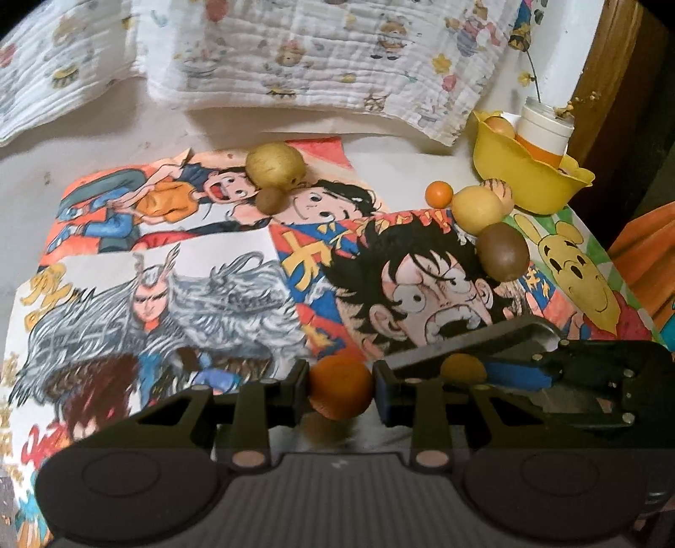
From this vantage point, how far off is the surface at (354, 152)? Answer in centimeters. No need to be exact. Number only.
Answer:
42
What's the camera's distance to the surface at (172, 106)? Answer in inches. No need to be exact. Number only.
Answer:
9
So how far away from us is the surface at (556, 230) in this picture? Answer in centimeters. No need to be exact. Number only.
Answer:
40
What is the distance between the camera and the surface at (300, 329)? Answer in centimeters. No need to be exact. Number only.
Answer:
22
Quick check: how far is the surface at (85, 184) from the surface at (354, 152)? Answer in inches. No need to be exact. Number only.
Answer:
14
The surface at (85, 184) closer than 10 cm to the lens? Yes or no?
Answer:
no
